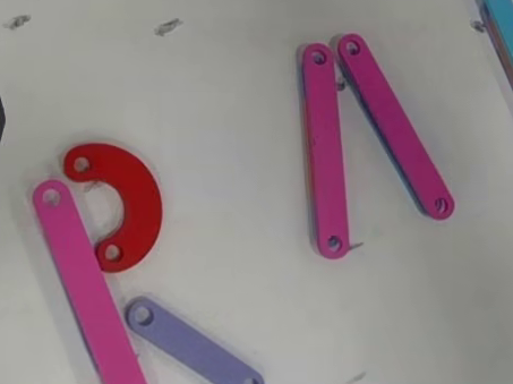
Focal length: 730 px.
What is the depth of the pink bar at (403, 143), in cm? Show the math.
Actual size ≈ 13.1 cm
Edge pixels: (343, 37), (445, 217)
Apparent size = √((445 − 343)² + (217 − 37)²) = 207 px
Distance from the camera = focal length × actual size ÷ apparent size = 730 × 13.1 ÷ 207 = 46.2 cm
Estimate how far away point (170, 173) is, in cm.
41.4
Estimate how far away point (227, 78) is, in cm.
43.7
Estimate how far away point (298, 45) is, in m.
0.46
